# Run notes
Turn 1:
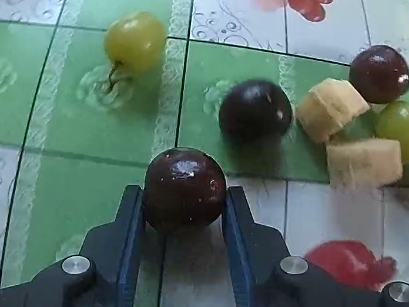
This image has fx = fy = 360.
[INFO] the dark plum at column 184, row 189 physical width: 2.7 centimeters
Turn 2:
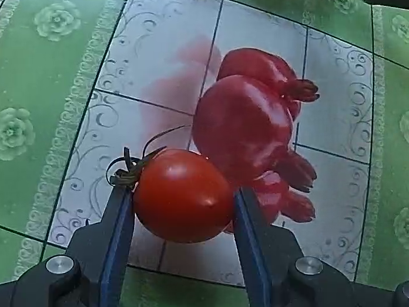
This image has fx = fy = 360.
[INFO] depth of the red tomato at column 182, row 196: 10.9 centimeters
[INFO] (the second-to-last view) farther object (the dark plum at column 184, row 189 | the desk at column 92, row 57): the desk
